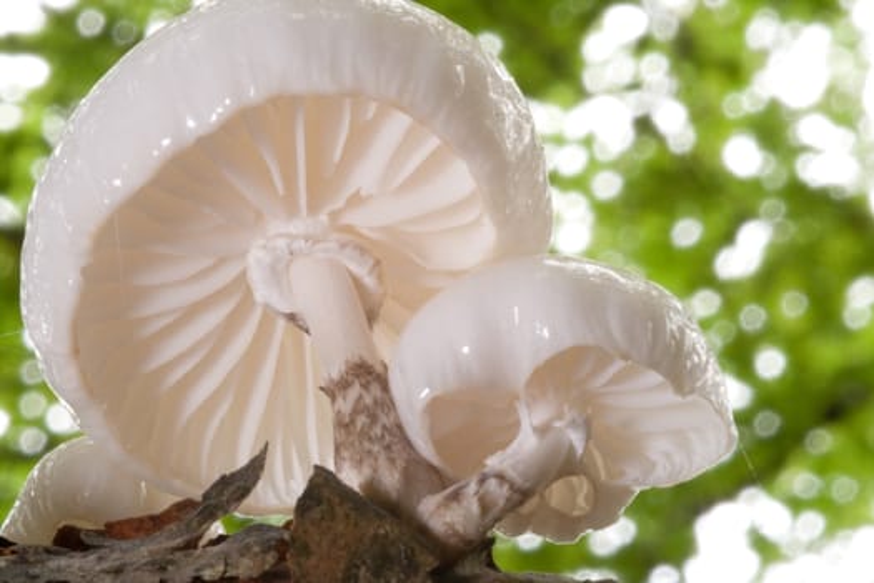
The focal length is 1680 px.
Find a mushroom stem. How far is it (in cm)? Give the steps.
Location: (505, 482)
Opposite edges: (432, 533), (583, 423)
Size in the image = √((583 − 432)² + (533 − 423)²) = 187 px
Actual size ≈ 1.8 cm
Depth = focal length × actual size / size in the image = 1680 × 1.8 / 187 = 16.2 cm
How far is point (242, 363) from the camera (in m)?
0.20
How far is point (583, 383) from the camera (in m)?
0.17
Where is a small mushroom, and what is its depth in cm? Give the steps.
Location: (556, 397)
Opposite edges: (400, 407), (723, 387)
Size in the image = √((723 − 400)² + (407 − 387)²) = 324 px
Actual size ≈ 3.1 cm
Depth = focal length × actual size / size in the image = 1680 × 3.1 / 324 = 16.1 cm
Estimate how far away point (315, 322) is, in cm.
18.0
